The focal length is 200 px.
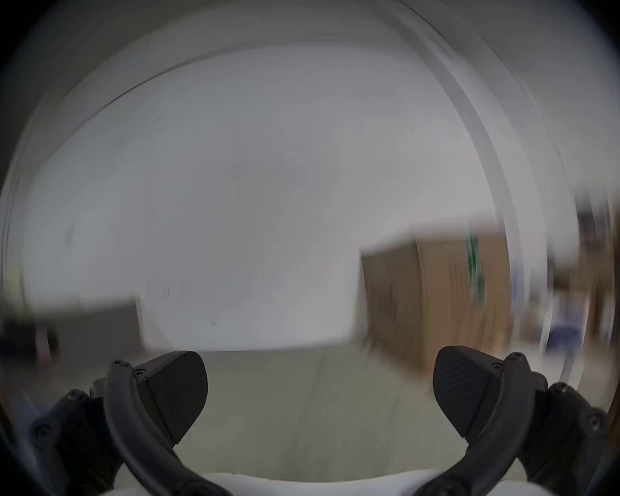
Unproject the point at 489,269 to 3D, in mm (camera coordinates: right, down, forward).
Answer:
(730, 81, 611)

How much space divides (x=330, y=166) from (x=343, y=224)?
1.373 feet

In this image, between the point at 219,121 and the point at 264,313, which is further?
the point at 219,121

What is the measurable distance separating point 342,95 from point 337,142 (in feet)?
1.884

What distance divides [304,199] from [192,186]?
78.3 centimetres

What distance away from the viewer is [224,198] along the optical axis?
47.85 inches

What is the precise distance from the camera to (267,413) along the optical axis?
1.592 feet

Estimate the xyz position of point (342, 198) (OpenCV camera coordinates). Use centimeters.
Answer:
(20.6, -32.3, 127.7)

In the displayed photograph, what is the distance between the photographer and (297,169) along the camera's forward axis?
1285mm

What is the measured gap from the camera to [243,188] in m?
1.235

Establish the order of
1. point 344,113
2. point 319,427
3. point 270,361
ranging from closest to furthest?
1. point 319,427
2. point 270,361
3. point 344,113

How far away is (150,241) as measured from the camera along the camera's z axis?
1124 mm

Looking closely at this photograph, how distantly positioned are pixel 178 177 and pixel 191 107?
2.474 ft

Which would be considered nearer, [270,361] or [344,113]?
[270,361]

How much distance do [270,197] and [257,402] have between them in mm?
1093

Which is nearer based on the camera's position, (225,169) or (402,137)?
(225,169)

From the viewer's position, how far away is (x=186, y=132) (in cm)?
127.7

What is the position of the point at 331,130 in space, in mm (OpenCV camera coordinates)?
(154, -884, 1359)

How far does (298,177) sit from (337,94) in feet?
3.059

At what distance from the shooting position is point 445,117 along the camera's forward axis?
5.048 ft

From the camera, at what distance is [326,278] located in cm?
118.6

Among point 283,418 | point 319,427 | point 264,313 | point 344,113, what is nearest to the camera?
point 319,427

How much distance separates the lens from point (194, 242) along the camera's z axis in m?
1.154
